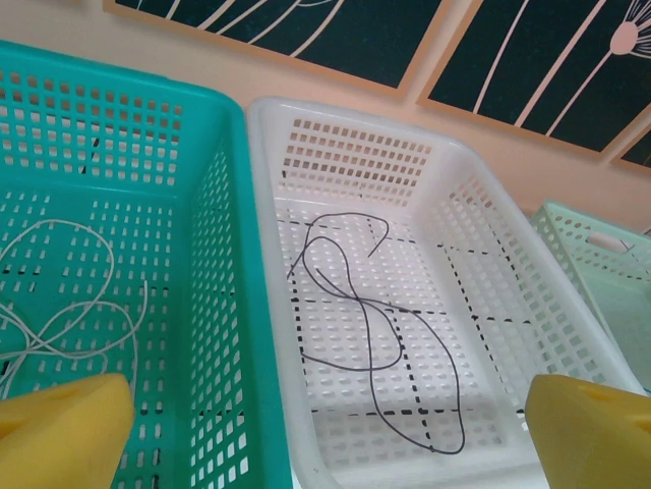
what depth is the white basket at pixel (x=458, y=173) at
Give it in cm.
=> ~45.5 cm
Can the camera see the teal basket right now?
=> yes
